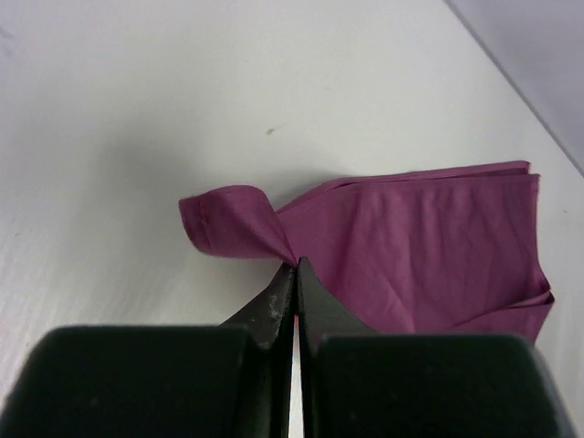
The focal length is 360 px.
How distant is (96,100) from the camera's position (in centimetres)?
16.6

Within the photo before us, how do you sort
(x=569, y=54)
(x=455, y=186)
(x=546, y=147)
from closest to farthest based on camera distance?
(x=455, y=186), (x=569, y=54), (x=546, y=147)

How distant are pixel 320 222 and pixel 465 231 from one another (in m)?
0.18

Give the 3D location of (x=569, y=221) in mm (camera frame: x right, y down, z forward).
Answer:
(408, 1, 530)

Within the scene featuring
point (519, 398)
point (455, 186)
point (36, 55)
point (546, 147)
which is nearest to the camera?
point (519, 398)

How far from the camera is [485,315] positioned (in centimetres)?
36.1

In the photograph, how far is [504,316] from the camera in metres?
0.38

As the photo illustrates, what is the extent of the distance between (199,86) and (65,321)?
0.13 m

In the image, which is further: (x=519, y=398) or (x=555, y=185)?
(x=555, y=185)

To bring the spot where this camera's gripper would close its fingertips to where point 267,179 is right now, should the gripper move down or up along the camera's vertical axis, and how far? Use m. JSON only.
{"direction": "up", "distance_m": 0.044}

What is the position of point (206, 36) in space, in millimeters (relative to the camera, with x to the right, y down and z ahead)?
(-50, -103, 198)

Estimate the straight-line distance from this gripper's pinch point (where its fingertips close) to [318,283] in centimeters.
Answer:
3.2

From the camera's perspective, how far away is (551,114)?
46.6 centimetres

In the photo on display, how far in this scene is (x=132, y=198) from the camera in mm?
174

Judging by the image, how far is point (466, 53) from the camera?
363 mm

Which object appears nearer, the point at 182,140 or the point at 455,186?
the point at 182,140

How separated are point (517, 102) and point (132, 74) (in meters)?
0.44

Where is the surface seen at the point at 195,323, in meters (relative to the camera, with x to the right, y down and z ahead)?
(-0.054, 0.055, 0.192)

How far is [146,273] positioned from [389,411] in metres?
0.17

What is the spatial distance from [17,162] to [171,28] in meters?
0.10

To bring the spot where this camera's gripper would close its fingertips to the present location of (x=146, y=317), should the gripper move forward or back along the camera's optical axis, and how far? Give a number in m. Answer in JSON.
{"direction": "forward", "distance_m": 0.028}

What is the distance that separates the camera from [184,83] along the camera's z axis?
0.624ft

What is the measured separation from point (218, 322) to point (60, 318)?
7.5 centimetres

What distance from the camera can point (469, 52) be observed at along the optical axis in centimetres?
36.7

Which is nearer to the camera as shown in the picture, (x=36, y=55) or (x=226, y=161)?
(x=36, y=55)

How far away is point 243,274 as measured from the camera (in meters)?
0.21

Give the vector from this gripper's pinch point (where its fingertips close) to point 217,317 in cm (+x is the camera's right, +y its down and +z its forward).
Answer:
(-4.2, 3.5, 4.9)
